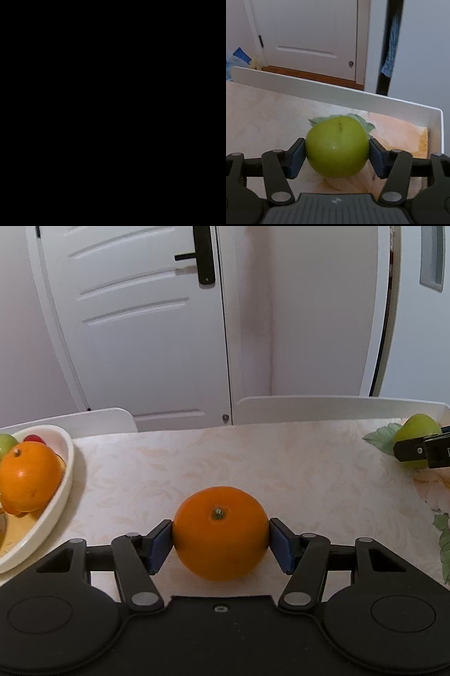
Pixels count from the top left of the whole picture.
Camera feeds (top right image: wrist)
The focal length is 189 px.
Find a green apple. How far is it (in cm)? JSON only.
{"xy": [337, 146], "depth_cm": 11.4}
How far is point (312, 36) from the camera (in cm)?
119.0
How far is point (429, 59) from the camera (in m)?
0.211
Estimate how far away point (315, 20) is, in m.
1.092
